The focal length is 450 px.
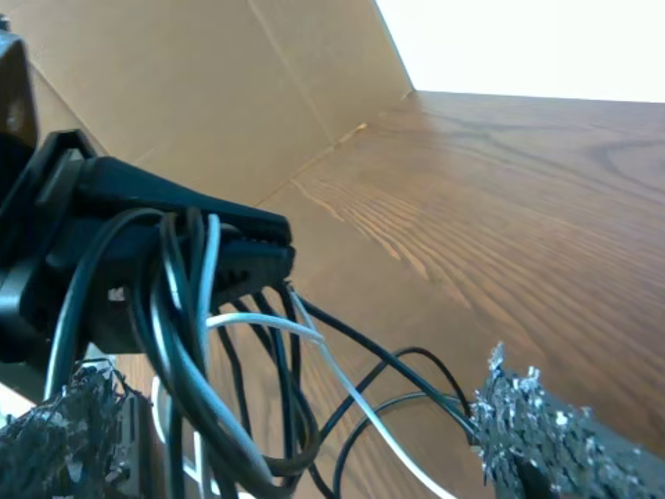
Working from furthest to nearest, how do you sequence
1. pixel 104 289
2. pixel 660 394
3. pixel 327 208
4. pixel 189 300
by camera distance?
pixel 327 208 → pixel 660 394 → pixel 104 289 → pixel 189 300

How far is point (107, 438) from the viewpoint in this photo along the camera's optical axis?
0.274 feet

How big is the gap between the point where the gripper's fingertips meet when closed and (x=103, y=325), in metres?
0.093

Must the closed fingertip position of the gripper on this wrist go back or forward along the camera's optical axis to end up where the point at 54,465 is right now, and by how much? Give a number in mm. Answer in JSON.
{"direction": "back", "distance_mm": 28}

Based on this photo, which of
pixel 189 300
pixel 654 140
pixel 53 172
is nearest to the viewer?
pixel 189 300

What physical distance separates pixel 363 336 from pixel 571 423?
416 mm

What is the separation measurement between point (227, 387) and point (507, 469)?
1.679 ft

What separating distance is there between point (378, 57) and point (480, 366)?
2.439 feet

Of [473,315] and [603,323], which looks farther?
[473,315]

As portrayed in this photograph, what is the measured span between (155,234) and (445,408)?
30.4 centimetres

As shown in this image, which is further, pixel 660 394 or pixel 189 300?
pixel 660 394

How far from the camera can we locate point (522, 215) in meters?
0.535

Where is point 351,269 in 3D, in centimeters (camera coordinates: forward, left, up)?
(61.5, -2.3, -2.7)

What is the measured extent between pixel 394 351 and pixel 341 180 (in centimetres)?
43.8

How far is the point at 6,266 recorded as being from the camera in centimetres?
13.3

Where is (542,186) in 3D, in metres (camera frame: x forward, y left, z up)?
(0.557, -0.246, 0.075)

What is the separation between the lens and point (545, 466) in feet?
0.241

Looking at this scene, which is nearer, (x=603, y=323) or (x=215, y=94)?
(x=603, y=323)

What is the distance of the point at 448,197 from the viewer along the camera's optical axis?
2.081 ft

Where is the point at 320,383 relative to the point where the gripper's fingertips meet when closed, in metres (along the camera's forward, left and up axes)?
(0.389, 0.003, -0.109)

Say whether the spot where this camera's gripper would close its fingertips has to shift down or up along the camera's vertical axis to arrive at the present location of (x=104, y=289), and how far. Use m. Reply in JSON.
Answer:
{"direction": "up", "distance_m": 0.021}

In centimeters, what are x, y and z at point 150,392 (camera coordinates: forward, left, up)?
(62.1, 26.2, -20.6)

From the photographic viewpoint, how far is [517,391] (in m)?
0.084

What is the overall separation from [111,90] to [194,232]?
0.778 m

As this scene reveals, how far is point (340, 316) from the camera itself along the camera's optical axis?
0.550 meters

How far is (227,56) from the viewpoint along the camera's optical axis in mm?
833

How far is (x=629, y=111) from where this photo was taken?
0.583m
